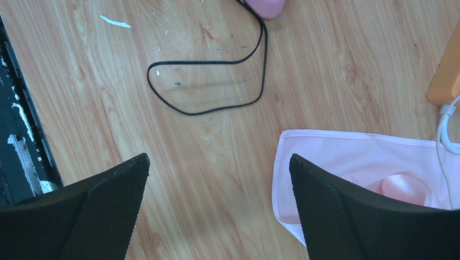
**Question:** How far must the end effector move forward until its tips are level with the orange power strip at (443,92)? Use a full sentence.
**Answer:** The remaining forward travel before the fingers are even with the orange power strip at (443,92) is 13.1 centimetres.

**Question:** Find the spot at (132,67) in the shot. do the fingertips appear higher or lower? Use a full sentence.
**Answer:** The fingertips are lower in the shot.

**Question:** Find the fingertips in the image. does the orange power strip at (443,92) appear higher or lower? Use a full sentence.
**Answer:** The orange power strip at (443,92) is higher in the image.

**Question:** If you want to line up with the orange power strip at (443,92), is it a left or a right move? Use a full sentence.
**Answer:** With the gripper as reference, the orange power strip at (443,92) sits to the right.

